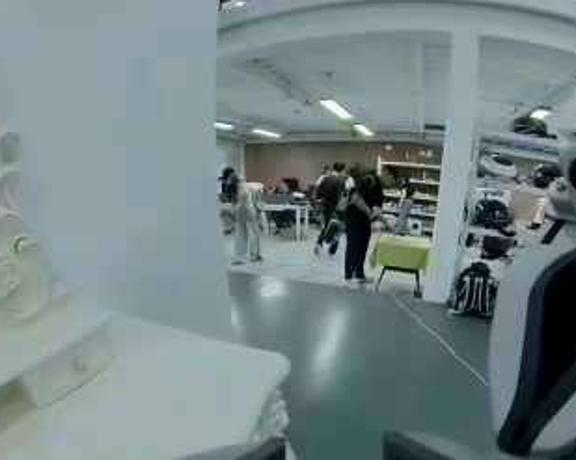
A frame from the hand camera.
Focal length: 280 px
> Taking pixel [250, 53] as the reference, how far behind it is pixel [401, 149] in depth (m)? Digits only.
2.3
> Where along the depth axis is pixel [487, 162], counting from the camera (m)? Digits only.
2.0
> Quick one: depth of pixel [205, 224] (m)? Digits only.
0.9
